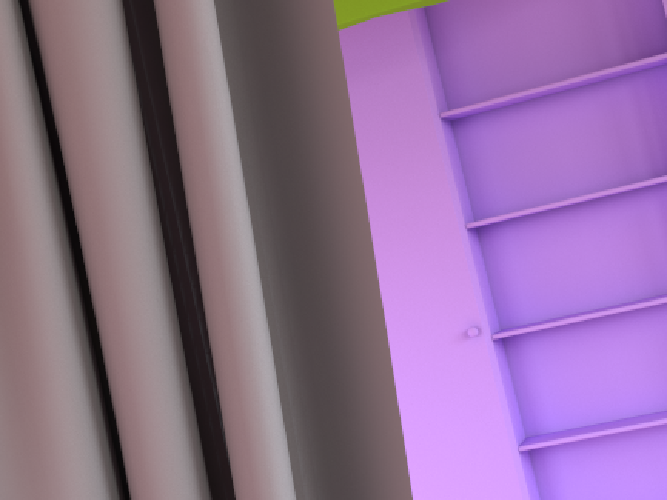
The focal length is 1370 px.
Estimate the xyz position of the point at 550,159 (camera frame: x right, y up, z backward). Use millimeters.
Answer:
(915, 383, -5743)

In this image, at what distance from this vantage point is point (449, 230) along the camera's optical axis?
562 cm

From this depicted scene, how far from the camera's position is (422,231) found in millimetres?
5651

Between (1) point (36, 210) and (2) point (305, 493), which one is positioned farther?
(2) point (305, 493)

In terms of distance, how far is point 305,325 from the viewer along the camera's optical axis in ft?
3.75

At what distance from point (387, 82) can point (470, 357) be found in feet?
3.91

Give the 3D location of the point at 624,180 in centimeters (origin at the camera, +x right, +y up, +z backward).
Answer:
(121, 29, -566)

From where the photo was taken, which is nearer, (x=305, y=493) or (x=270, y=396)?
(x=270, y=396)

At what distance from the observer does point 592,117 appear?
18.6 ft

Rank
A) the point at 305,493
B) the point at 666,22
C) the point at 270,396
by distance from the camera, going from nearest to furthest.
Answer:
the point at 270,396
the point at 305,493
the point at 666,22

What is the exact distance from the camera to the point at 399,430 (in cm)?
103

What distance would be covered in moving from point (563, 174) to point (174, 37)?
4833 mm

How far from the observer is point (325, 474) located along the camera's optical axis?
45.1 inches

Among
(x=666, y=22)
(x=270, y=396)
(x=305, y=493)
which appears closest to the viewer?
(x=270, y=396)

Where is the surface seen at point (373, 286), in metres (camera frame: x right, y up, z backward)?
(0.03, -0.03, -1.04)

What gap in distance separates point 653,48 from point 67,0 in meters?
4.85

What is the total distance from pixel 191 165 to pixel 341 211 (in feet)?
0.41

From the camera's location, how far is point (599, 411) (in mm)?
5723

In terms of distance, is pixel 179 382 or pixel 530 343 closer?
pixel 179 382

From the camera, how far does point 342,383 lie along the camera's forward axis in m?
1.11

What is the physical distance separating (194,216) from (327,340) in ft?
0.54

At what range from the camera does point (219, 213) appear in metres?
1.01

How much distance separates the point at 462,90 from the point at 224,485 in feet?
15.6
